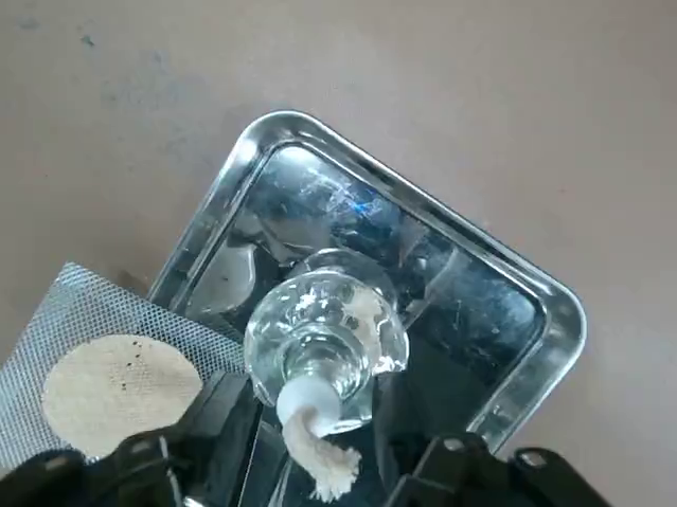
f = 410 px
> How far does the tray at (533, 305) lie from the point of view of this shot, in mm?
roughly 223 mm
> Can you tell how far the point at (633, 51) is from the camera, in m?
roughly 0.205 m
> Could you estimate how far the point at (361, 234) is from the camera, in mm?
roughly 226 mm
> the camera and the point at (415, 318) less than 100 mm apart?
no
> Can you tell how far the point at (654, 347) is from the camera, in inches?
roughly 8.8 in
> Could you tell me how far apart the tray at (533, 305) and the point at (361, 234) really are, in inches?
roughly 4.0 in
